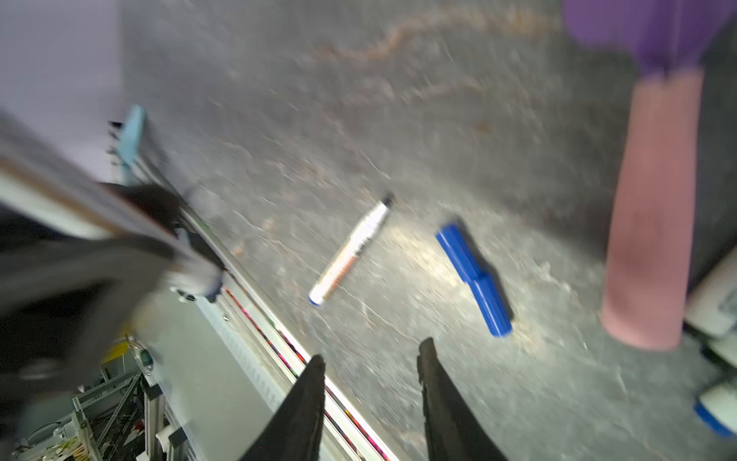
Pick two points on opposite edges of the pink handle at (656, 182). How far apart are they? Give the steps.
Actual size ≈ 10.0 cm
Endpoints: (639, 347), (667, 77)
Size in pixels = √((667 - 639)² + (347 - 77)²) = 271 px
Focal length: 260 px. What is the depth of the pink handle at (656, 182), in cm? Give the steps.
Distance from the camera = focal length × actual size / size in pixels = 260 × 10.0 / 271 = 9.6 cm
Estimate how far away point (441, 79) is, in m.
0.157
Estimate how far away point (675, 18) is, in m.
0.087
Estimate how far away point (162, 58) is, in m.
0.347
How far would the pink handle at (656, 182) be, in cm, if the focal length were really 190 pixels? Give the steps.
Distance from the camera = focal length × actual size / size in pixels = 190 × 10.0 / 271 = 7.0 cm
